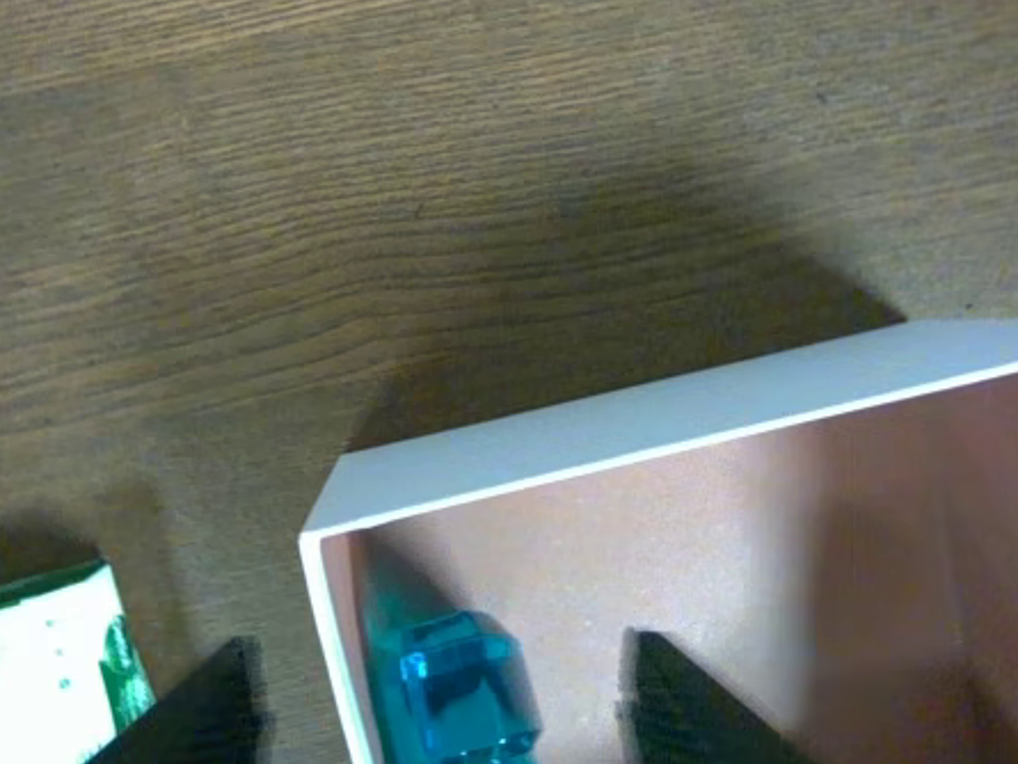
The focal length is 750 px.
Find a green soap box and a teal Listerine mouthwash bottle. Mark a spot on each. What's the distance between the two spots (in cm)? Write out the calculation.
Green soap box: at (21, 657), depth ≈ 20.8 cm
Teal Listerine mouthwash bottle: at (463, 739), depth ≈ 16.8 cm
Gap in the image plane ≈ 12.4 cm
Depth gap = 20.8 − 16.8 = 4.0 cm
Distance = √(gap in the image plane² + depth gap²) = √(12.4² + 4.0²) = 13.0 cm
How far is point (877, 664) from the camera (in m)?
0.251
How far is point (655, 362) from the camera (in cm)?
23.8
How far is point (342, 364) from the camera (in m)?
0.234
